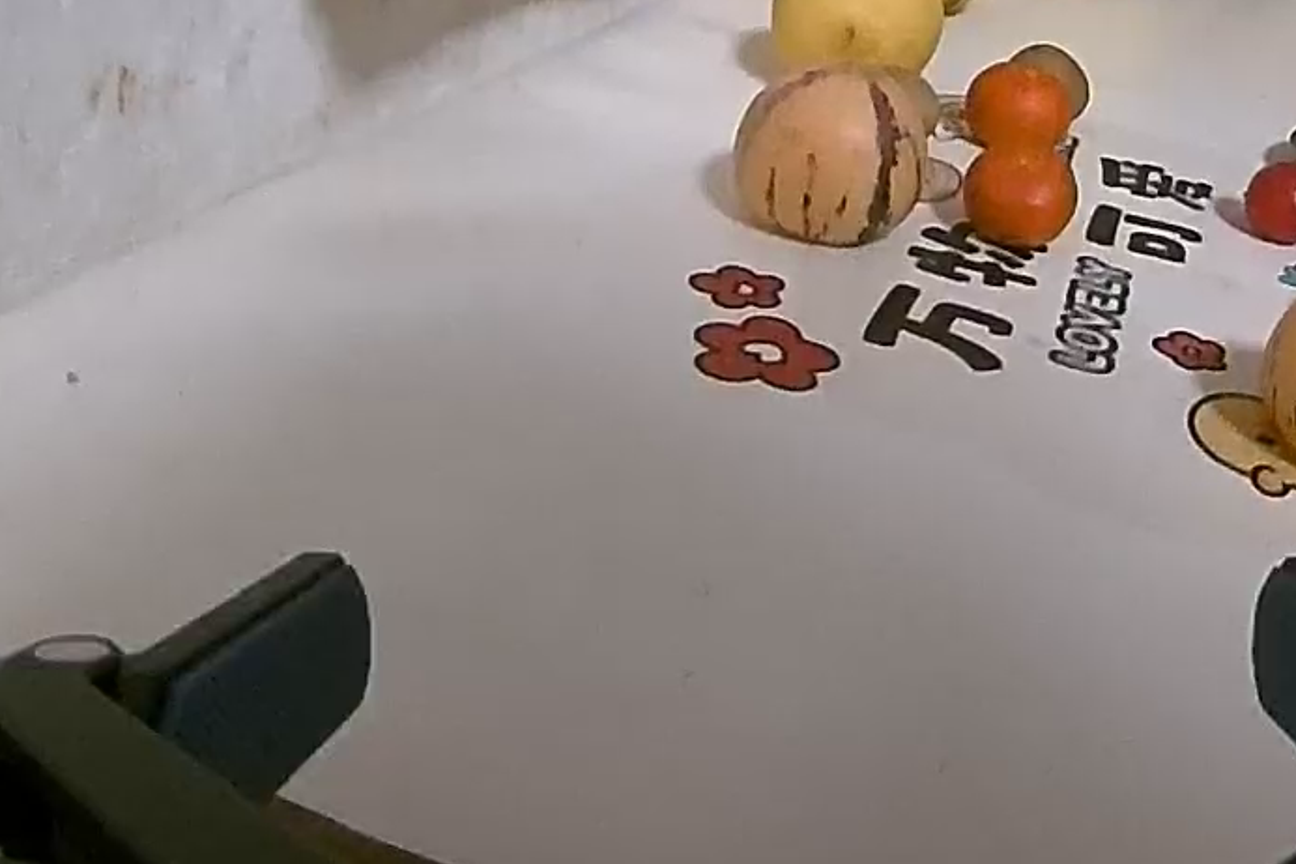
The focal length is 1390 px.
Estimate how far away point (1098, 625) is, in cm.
22.4
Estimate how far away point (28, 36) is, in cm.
24.3
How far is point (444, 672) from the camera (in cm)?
19.0
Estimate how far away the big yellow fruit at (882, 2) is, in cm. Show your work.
Actual size ≈ 5.4 cm
Edge pixels: (775, 1), (941, 3)
Apparent size = √((941 − 775)² + (3 − 1)²) = 166 px
Depth = focal length × actual size ÷ apparent size = 1390 × 5.4 ÷ 166 = 45.2 cm
